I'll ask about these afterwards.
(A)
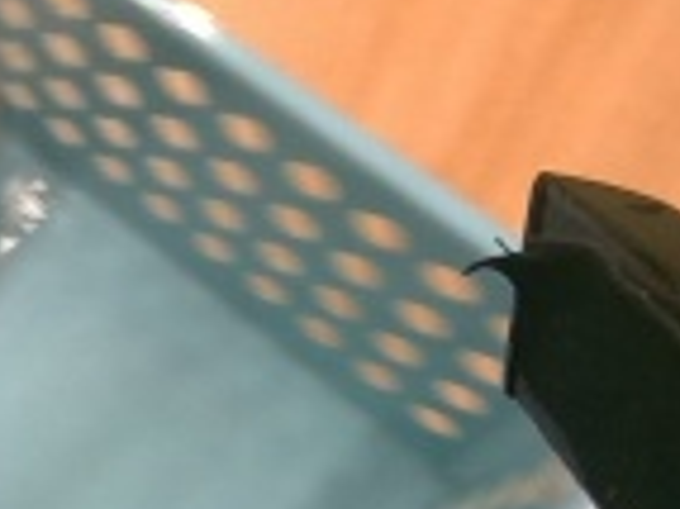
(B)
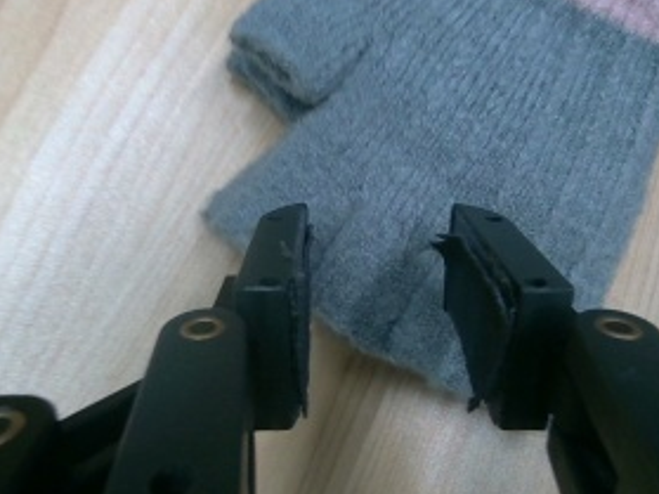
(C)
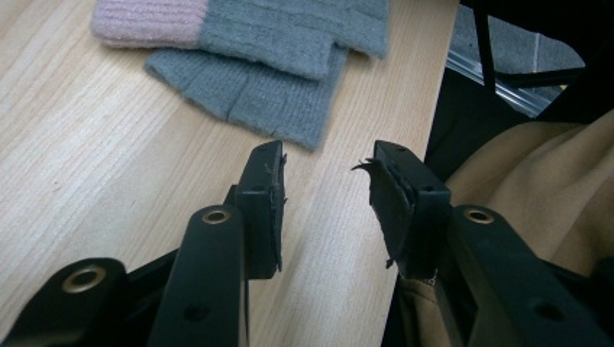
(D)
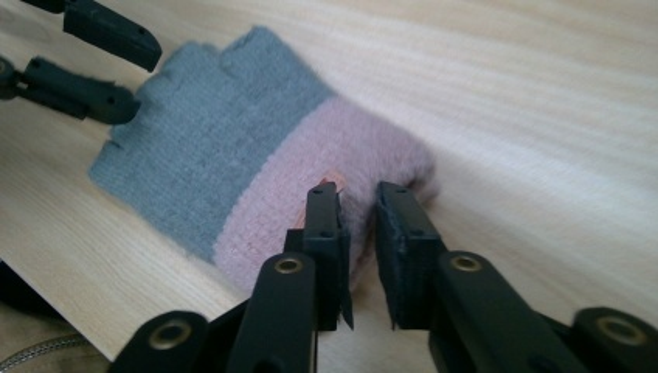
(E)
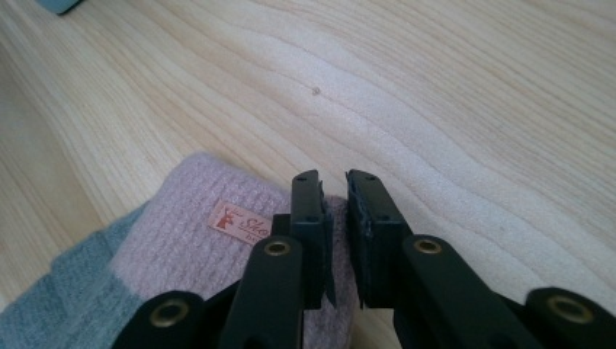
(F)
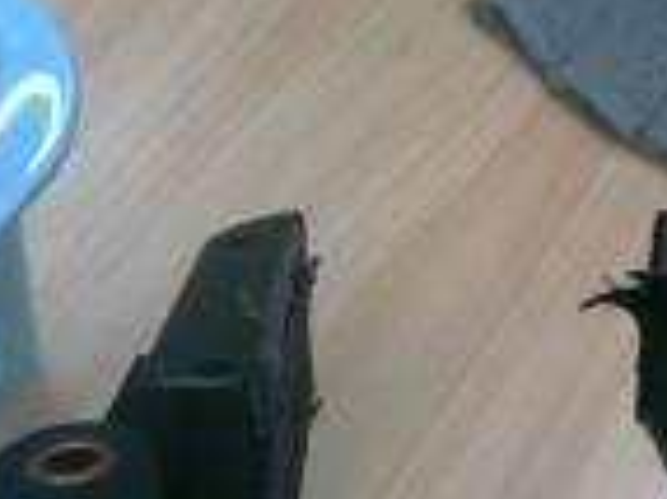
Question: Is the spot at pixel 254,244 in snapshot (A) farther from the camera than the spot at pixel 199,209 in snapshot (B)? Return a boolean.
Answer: True

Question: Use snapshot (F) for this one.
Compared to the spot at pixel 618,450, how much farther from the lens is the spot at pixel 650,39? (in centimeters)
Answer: About 4 centimeters.

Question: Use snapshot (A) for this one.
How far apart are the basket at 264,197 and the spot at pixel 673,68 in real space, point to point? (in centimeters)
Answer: About 15 centimeters.

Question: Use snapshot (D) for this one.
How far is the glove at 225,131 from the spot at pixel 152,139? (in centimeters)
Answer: About 4 centimeters.

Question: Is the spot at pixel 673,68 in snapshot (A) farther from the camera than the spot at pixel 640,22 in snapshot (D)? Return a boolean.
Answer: True

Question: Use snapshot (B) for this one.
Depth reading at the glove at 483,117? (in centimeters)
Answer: About 14 centimeters.

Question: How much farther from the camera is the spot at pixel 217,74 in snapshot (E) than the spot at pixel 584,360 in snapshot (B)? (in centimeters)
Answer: 8 centimeters.

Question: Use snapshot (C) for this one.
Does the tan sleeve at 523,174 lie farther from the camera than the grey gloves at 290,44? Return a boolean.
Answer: True

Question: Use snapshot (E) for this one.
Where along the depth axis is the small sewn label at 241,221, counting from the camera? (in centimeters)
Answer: About 10 centimeters.

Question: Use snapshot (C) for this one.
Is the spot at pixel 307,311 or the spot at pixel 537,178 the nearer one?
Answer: The spot at pixel 307,311.

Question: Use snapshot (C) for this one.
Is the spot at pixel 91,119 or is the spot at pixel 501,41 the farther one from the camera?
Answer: The spot at pixel 501,41.

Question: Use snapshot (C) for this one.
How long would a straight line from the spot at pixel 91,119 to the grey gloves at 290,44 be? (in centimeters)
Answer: About 10 centimeters.

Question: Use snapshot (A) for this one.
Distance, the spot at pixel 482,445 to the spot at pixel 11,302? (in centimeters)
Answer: About 11 centimeters.

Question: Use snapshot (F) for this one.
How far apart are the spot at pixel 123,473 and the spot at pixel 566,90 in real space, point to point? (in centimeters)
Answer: About 18 centimeters.

